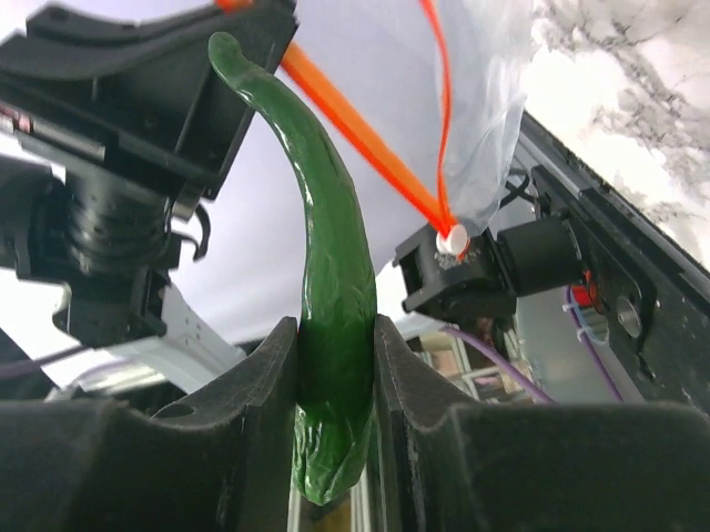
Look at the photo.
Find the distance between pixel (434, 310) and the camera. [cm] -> 36.3 cm
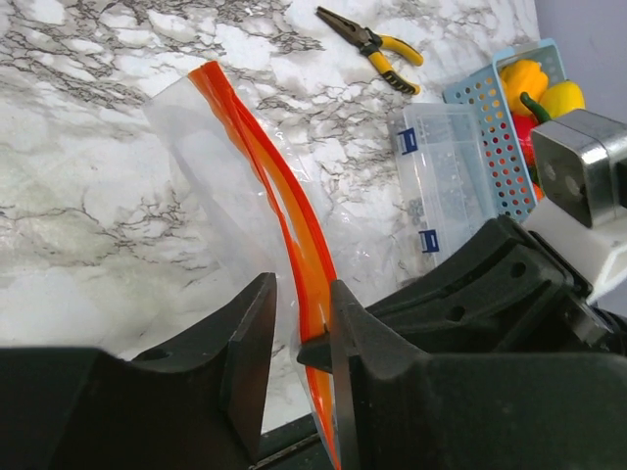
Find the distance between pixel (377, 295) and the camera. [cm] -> 43.4 cm
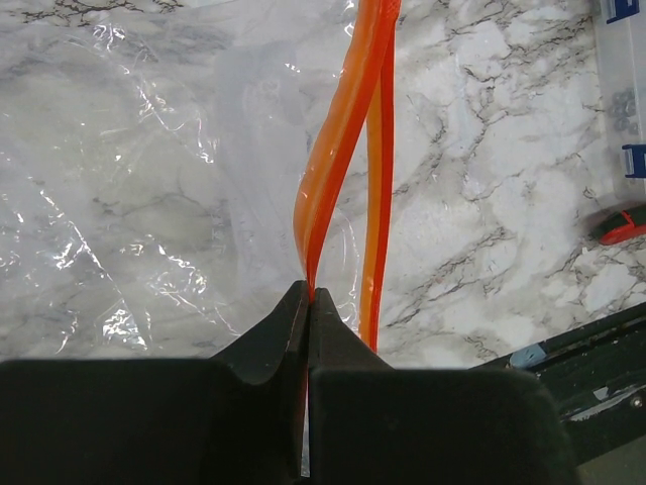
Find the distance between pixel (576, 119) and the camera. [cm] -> 32.1 cm
